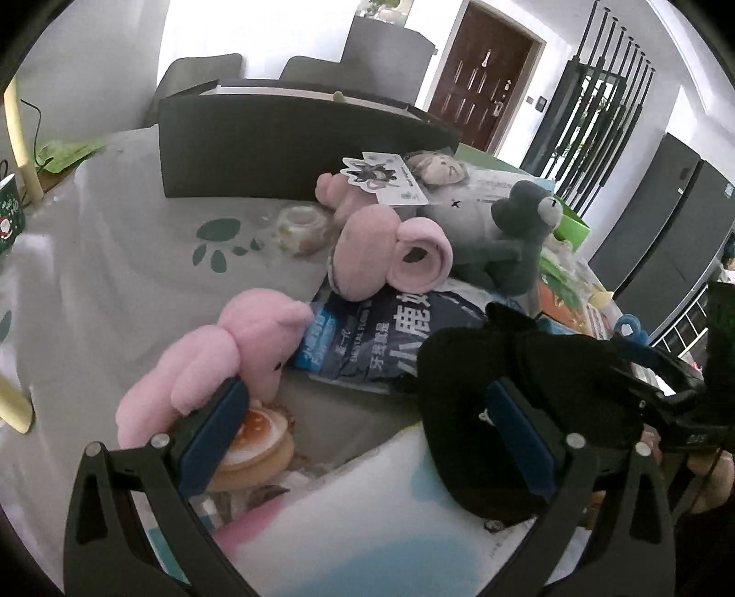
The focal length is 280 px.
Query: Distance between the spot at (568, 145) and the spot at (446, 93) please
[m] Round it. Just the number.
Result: 1.4
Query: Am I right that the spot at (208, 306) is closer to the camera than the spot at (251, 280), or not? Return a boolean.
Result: True
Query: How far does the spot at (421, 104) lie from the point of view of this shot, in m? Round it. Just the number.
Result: 2.3
